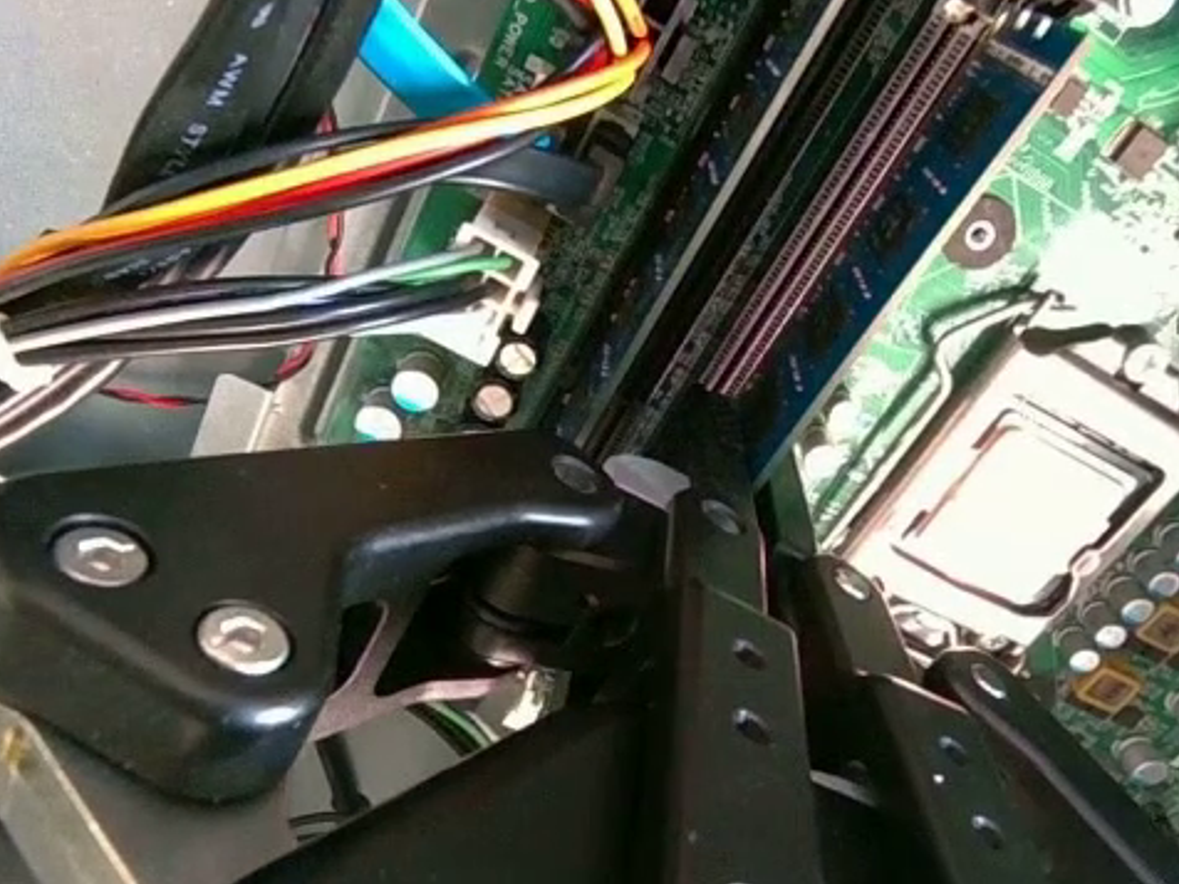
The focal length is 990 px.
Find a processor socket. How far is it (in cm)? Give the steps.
Location: (1041, 476)
Endpoints: (919, 607), (1124, 385)
Apparent span = √((1124 - 919)² + (607 - 385)²) = 302 px
Real span ≈ 5.5 cm
Depth = focal length × real span / apparent span = 990 × 5.5 / 302 = 18.0 cm
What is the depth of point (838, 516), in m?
0.184
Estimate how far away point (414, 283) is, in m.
0.127
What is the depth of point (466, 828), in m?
0.073
